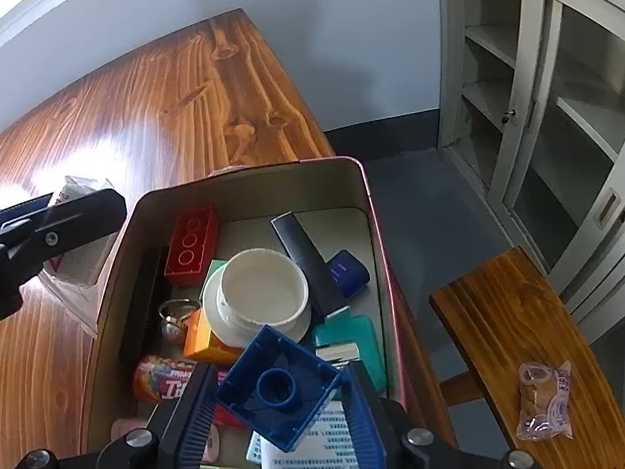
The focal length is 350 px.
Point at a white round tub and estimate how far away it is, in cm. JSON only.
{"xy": [264, 291], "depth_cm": 19.9}
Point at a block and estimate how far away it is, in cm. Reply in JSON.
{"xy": [278, 387], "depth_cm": 10.8}
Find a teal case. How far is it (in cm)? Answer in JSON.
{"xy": [358, 336], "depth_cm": 20.7}
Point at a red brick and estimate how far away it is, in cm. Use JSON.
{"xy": [191, 246], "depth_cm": 26.8}
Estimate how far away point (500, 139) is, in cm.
110.3
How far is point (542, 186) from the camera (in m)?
0.805
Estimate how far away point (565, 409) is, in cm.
35.8
